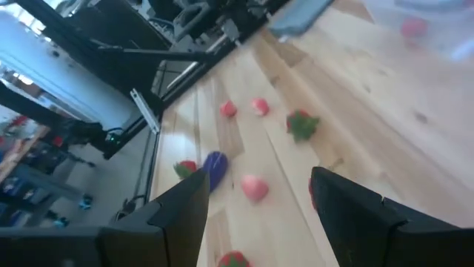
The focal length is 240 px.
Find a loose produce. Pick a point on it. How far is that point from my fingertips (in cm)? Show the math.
Where the fingertips would meet: at (261, 176), depth ≈ 10.9 cm
Loose produce: at (254, 188), depth ≈ 29.1 cm
Forward = object depth − fingertip depth = 29.1 − 10.9 = 18.2 cm
Right of the fingertips ≈ 0.9 cm
Down from the fingertips ≈ 4.6 cm
Distance = √(forward² + right² + down²) = √(18.2² + 0.9² + 4.6²) = 18.8 cm
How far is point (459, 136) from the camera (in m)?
0.203
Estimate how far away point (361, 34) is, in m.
0.365
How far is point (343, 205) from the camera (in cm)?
7.9
